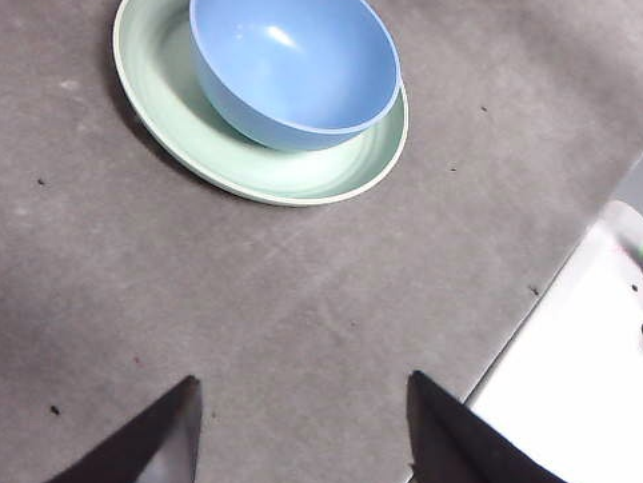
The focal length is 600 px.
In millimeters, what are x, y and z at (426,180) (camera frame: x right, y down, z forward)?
(77, -45, 447)

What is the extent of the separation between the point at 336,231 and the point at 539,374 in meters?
0.17

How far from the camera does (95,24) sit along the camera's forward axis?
0.39 metres

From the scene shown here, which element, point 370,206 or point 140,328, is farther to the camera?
point 370,206

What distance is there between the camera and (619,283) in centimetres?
48.1

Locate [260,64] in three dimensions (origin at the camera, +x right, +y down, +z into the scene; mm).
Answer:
(-43, -124, 427)

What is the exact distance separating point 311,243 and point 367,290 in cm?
4.6

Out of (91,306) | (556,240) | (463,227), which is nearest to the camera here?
(91,306)

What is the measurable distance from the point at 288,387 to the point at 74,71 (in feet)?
0.75

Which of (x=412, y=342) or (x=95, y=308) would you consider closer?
(x=95, y=308)

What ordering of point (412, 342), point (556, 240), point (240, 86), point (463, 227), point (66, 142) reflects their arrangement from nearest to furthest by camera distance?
point (66, 142), point (412, 342), point (240, 86), point (463, 227), point (556, 240)

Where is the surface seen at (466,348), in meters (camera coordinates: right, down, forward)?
(0.093, 0.069, 0.392)

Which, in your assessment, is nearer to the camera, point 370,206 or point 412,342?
point 412,342

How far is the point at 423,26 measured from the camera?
0.53m

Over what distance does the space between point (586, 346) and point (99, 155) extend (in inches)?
13.77

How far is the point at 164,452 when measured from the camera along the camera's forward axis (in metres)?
0.10

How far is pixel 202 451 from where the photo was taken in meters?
0.30

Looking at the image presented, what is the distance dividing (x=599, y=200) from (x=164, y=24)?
1.225 ft

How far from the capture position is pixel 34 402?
276mm

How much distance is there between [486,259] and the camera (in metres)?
0.43

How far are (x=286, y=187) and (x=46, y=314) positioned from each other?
6.37 inches

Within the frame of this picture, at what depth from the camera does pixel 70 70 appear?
36.3 cm

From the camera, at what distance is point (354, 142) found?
0.43m
